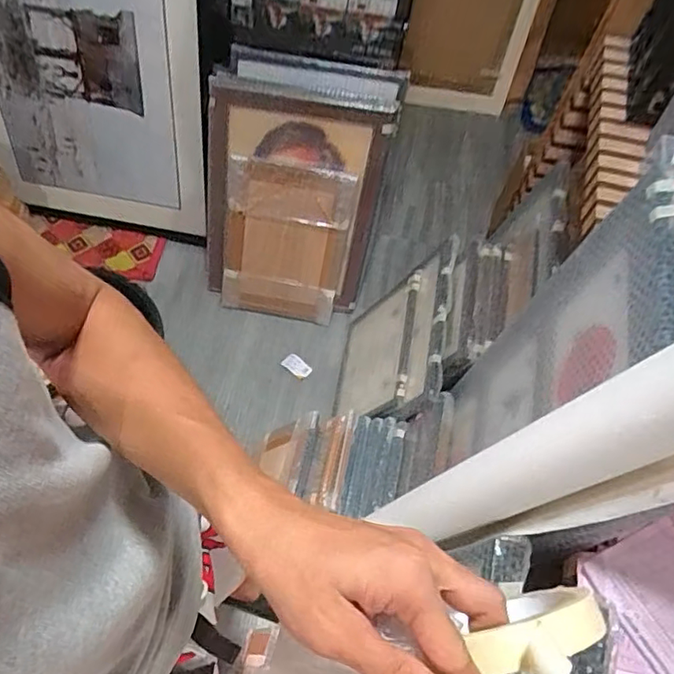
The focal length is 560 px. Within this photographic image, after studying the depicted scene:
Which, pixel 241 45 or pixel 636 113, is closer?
pixel 636 113

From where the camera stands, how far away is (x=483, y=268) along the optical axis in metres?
1.43

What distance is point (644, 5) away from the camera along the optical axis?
129.7cm

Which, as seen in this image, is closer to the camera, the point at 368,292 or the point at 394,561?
the point at 394,561

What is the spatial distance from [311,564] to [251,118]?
4.745 ft

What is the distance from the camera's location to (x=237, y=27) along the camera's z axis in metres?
1.55

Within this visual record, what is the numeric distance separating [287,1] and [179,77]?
0.33 meters

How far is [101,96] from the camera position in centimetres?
154.8

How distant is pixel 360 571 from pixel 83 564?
166mm

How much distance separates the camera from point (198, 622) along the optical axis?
1.558 ft

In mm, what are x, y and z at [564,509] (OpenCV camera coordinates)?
(246, 195, 635)

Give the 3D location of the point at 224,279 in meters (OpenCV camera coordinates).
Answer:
(-0.344, -0.157, 1.705)

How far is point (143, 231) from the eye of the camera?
1849mm

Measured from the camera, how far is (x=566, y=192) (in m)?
1.41

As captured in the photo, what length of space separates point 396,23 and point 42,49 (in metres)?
0.87

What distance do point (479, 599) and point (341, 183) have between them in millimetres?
1420

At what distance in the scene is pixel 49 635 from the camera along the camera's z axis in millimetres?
235

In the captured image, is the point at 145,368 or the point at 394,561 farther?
the point at 145,368

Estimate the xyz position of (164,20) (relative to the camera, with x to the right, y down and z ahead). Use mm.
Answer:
(-433, -746, 1488)

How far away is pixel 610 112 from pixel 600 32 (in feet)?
1.03

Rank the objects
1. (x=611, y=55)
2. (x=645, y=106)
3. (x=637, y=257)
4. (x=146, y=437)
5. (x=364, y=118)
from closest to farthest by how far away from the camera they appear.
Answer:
(x=146, y=437), (x=637, y=257), (x=645, y=106), (x=611, y=55), (x=364, y=118)

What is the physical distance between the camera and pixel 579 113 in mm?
1409

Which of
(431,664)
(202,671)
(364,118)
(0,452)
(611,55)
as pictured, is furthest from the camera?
(364,118)
